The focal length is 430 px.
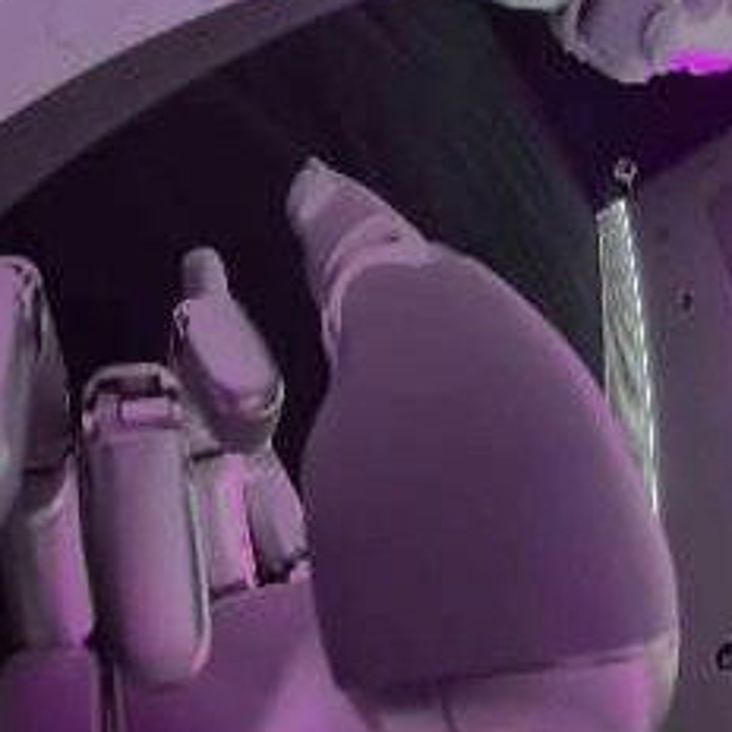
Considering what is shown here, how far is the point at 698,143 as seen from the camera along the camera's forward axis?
2309mm

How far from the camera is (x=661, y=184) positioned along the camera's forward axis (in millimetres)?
2449

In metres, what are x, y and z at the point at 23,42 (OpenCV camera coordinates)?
(-0.150, -0.114, 0.128)

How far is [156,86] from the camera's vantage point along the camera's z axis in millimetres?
294

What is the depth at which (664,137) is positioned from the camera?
236.7 centimetres

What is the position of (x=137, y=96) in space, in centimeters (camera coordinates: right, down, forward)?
(-17.7, -16.9, 27.6)

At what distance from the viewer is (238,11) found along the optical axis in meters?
0.311

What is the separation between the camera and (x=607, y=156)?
8.259 ft

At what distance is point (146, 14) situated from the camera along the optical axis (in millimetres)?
196

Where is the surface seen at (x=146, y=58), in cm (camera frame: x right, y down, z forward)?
(-15.6, -17.8, 24.9)

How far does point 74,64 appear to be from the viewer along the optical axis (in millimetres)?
172

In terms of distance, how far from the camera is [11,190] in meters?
0.206
